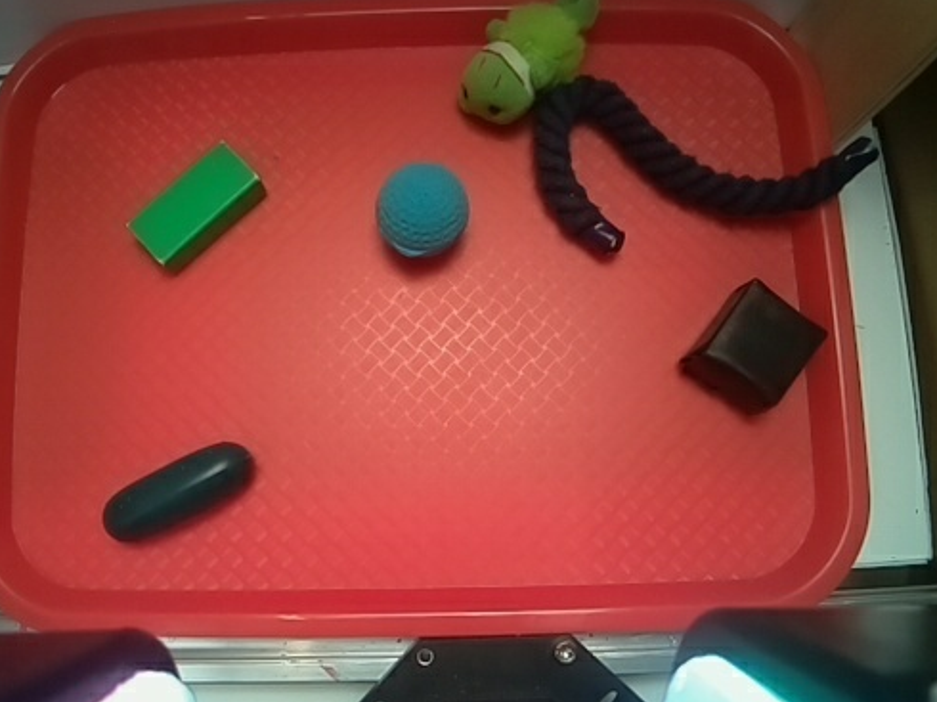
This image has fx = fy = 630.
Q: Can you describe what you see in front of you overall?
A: I see a red tray with a textured surface holding several assorted items. There is a green block, a textured blue ball, a green plush toy, a dark twisted rope, a black block and a dark rounded, elongated object. The items are spread out, with much of the tray left empty.
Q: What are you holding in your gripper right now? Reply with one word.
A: Nothing
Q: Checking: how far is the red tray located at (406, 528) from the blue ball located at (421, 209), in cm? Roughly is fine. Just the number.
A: 14
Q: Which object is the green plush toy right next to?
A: The green plush toy is right next to the dark twisted rope.
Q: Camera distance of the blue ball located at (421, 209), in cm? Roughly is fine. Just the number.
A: 27
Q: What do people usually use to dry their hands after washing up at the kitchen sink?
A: A hand towel
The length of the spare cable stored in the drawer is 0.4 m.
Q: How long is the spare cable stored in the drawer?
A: The spare cable stored in the drawer is 0.4 m long.
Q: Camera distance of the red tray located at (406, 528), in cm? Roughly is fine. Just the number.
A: 28
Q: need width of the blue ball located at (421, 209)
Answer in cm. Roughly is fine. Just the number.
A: 4
